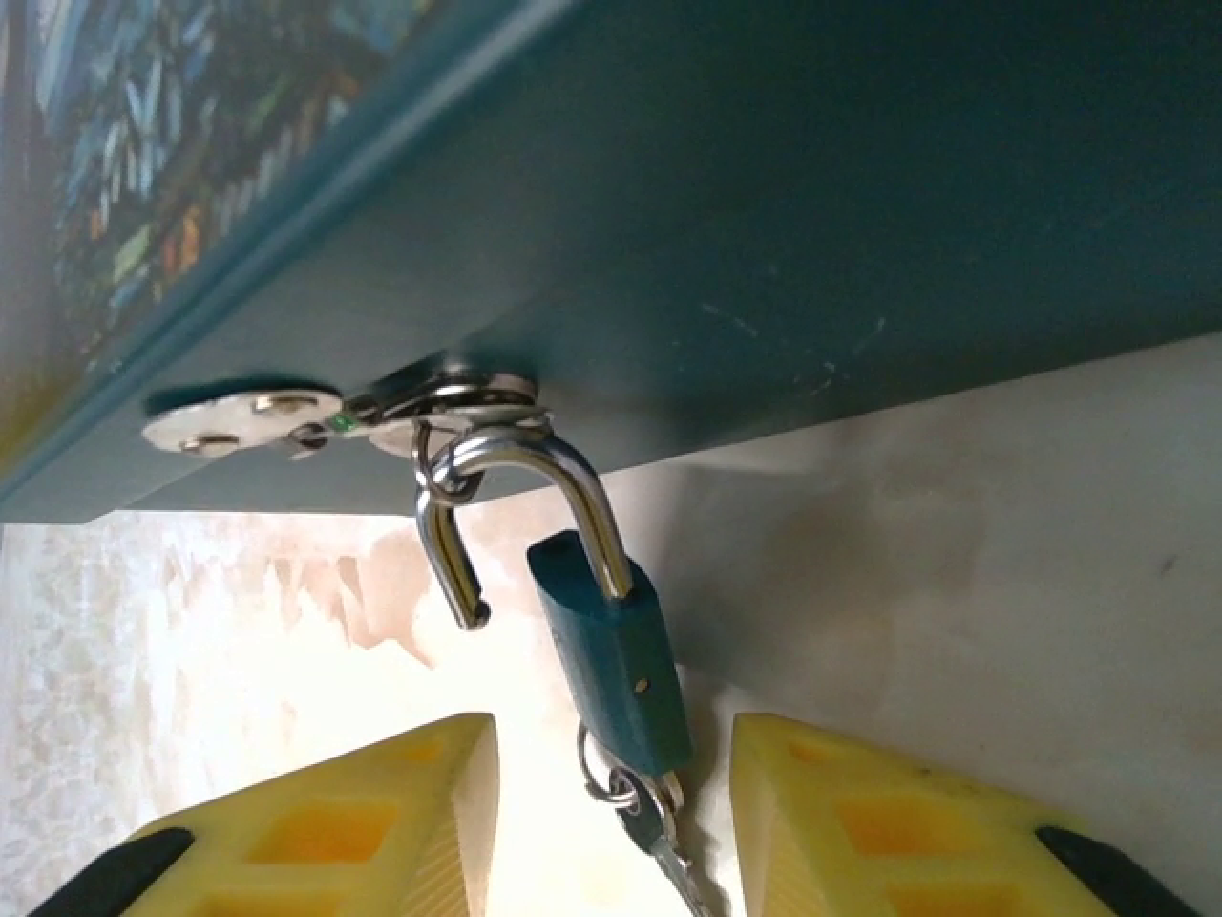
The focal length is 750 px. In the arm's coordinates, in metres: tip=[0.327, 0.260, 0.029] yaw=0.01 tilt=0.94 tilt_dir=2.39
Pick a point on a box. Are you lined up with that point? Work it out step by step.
Box: at (860, 230)
Where the gripper would land if it went straight down: (629, 747)
Offset right in the image: about 0.047 m
Offset up in the image: about 0.044 m
Image right, in the arm's axes = (cos(yaw), sin(yaw)) = (cos(0.01), sin(0.01)) = (1.000, 0.010)
Image up, in the arm's axes = (-sin(yaw), cos(yaw)) = (-0.010, 1.000)
Move = offset right * image right + offset up * image up = 0.047 * (1.000, 0.010) + 0.044 * (-0.010, 1.000) = (0.047, 0.044) m
New position = tip + move = (0.327, 0.260) + (0.047, 0.044) = (0.374, 0.304) m
Length of the move = sqrt(0.047^2 + 0.044^2) = 0.064 m
Lined up (within 0.02 m)? 0.064 >= 0.02, so no
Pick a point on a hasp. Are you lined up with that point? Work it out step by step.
Hasp: at (411, 402)
Where the gripper would land if it went straight down: (629, 747)
Offset right in the image: about 0.006 m, ignoring height (the point only appears left of the landing spot because of the viewpoint)
Offset up in the image: about 0.038 m
Image right, in the arm's axes = (cos(yaw), sin(yaw)) = (cos(0.01), sin(0.01)) = (1.000, 0.010)
Image up, in the arm's axes = (-sin(yaw), cos(yaw)) = (-0.010, 1.000)
Move = offset right * image right + offset up * image up = 0.006 * (1.000, 0.010) + 0.038 * (-0.010, 1.000) = (0.006, 0.038) m
New position = tip + move = (0.327, 0.260) + (0.006, 0.038) = (0.333, 0.298) m
Length of the move = sqrt(0.006^2 + 0.038^2) = 0.038 m
Lined up (within 0.02 m)? 0.038 >= 0.02, so no
